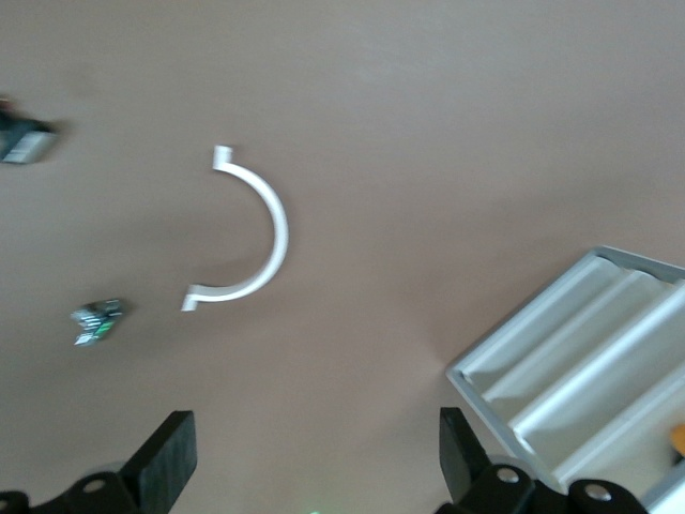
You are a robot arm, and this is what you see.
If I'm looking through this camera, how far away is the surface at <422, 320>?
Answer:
0.569 m
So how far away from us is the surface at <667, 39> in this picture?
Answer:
0.518 m
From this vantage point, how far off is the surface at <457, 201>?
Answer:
0.528 m
